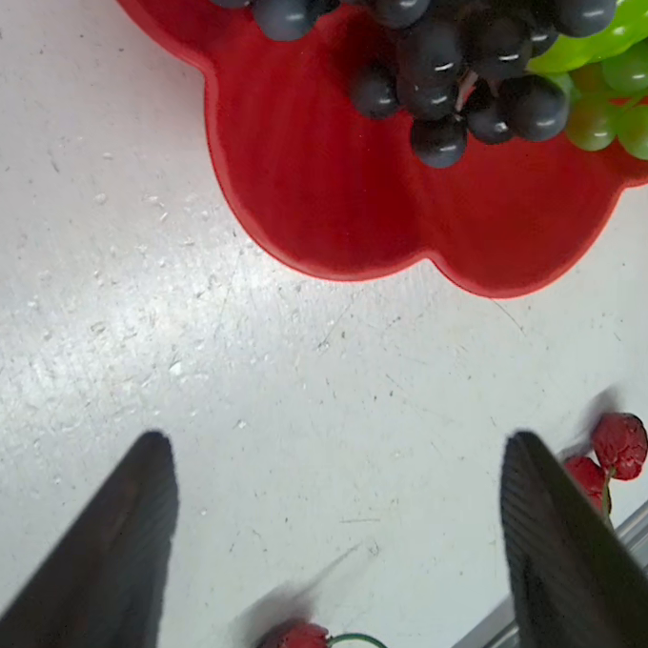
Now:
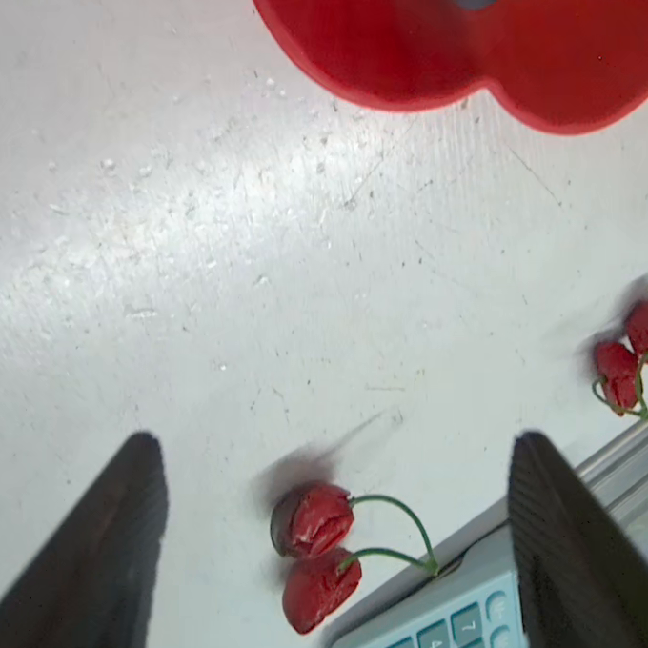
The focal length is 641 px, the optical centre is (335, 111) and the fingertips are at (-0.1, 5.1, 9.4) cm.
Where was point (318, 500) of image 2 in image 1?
[297, 642]
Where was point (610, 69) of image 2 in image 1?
[544, 236]
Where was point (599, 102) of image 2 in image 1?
[535, 264]
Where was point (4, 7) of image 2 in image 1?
[8, 196]
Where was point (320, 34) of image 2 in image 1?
[281, 214]
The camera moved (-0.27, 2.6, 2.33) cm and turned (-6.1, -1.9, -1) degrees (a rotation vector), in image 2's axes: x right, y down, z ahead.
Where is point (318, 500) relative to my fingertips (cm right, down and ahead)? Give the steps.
Same point in image 1: (297, 642)
Lens distortion: small, but non-square pixels can throw off triangulation
Depth by eye: about 24.0 cm
Right of the camera: about -0.6 cm
Down from the camera: about 13.7 cm
Offset = (right, down, depth) - fingertips = (-0.6, 13.7, 24.0) - (-0.1, 5.1, 9.4) = (-0.5, 8.6, 14.6) cm
Between the fingers? no
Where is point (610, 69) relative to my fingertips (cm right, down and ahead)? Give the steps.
Same point in image 1: (544, 236)
Lens distortion: small, but non-square pixels can throw off triangulation
Depth by eye: about 20.3 cm
Right of the camera = (x - centre x) * depth / focal length = (610 - 335) * 20.3 / 641 = 8.7 cm
Down from the camera = (y - centre y) * depth / focal length = (69 - 111) * 20.3 / 641 = -1.3 cm
Offset = (right, down, depth) - fingertips = (8.7, -1.3, 20.3) - (-0.1, 5.1, 9.4) = (8.8, -6.4, 10.9) cm
Between the fingers? no
